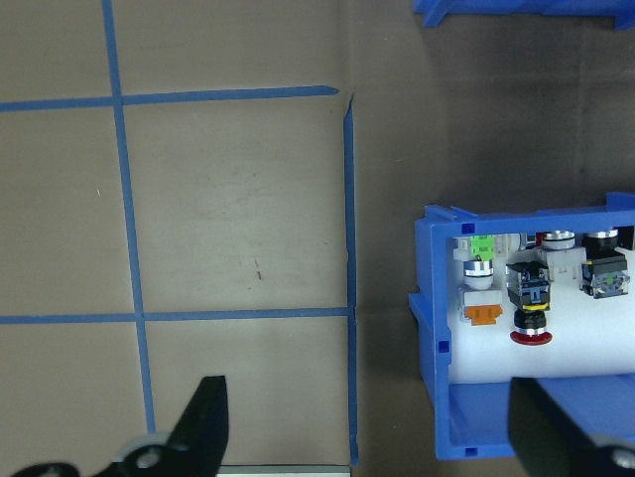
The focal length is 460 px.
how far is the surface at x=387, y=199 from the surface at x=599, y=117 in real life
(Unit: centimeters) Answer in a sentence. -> I'd say 22.8 centimeters.
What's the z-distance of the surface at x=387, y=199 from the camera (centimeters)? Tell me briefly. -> Roughly 48.5 centimeters from the viewpoint.
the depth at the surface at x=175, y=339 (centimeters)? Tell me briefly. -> Around 51.9 centimeters.
